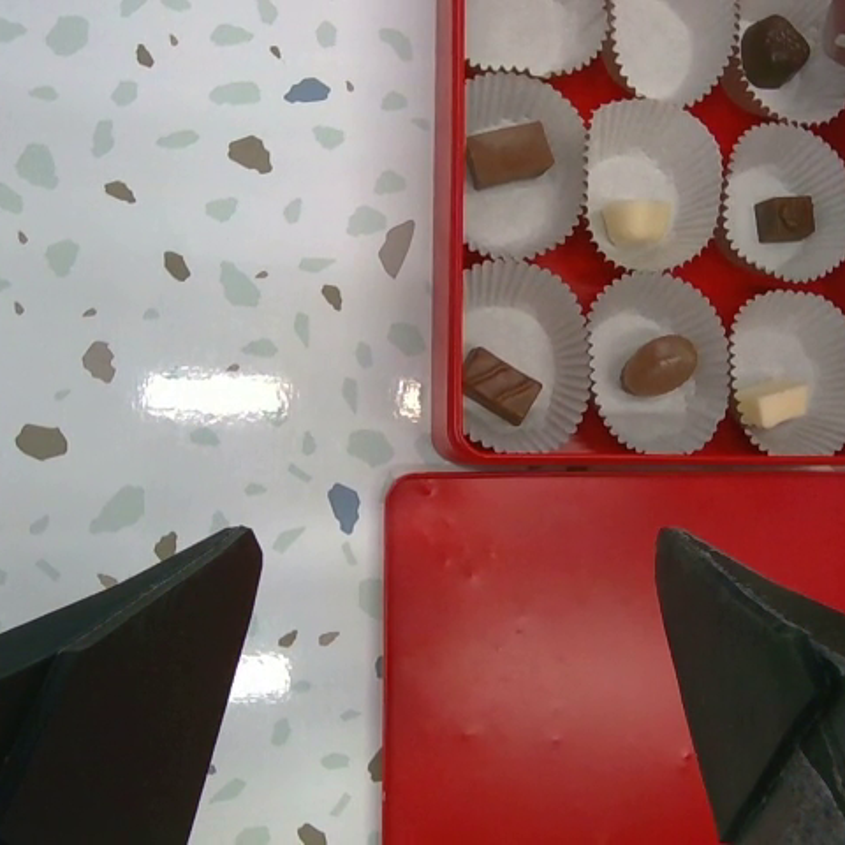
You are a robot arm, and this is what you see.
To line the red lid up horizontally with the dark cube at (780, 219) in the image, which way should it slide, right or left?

right

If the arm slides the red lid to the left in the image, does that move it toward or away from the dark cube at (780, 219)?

away from

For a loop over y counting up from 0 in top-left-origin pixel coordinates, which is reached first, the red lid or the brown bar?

the brown bar

